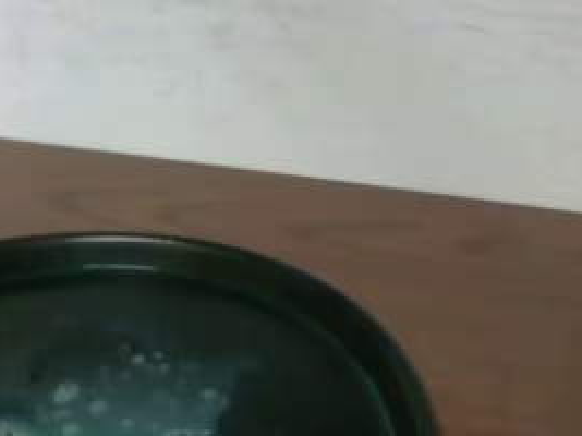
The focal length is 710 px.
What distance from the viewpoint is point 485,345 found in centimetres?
41.1

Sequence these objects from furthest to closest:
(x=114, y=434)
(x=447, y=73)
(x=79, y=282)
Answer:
(x=447, y=73)
(x=79, y=282)
(x=114, y=434)

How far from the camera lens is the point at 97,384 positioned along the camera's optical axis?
0.371m

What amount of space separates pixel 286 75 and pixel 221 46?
2.26 inches

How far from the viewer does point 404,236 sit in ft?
1.756

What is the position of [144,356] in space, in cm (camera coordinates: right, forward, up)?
(-7.8, 39.1, -7.6)

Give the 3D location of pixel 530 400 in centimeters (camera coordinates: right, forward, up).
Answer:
(13.0, 36.6, -9.9)

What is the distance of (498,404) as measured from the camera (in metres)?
0.362

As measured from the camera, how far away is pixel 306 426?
343 millimetres

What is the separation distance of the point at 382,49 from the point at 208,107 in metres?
0.159

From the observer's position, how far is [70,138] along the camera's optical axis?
2.208 feet

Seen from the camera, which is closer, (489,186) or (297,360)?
(297,360)

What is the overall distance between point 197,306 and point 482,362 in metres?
0.175

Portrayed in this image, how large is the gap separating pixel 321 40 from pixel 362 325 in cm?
26.8

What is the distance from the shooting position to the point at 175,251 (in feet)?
1.543

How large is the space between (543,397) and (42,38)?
0.503 metres

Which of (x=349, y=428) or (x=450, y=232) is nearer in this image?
(x=349, y=428)

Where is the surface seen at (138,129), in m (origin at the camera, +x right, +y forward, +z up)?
(-0.131, 0.652, 0.076)

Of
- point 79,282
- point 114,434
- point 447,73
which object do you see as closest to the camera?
point 114,434

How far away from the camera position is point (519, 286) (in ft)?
1.546

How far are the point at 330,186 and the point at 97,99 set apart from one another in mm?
218

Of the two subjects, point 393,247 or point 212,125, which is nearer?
point 393,247

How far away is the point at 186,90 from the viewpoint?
624mm
